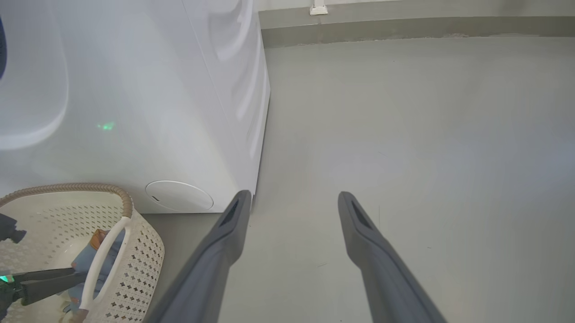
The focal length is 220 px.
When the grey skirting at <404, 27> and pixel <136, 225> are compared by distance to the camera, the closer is pixel <136, 225>.
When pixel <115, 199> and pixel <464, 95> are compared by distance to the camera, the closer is pixel <115, 199>.
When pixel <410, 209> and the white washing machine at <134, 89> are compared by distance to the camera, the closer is the white washing machine at <134, 89>.
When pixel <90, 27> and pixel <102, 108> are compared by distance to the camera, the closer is pixel <90, 27>.
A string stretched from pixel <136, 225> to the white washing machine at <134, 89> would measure 190 mm.
